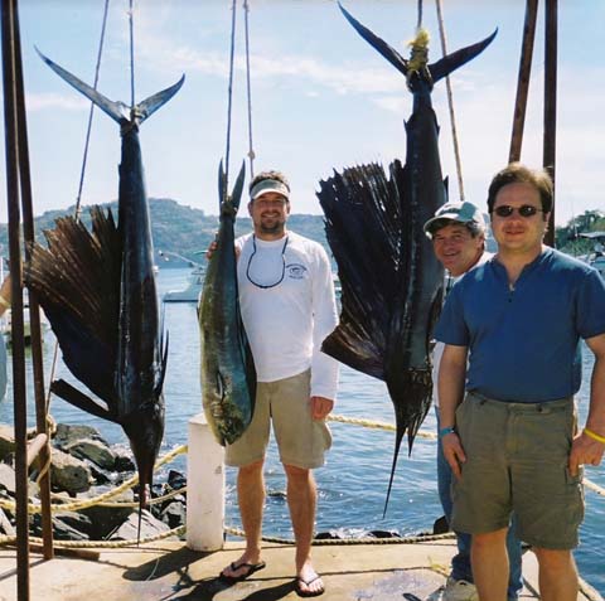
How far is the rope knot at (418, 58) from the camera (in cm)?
236.9
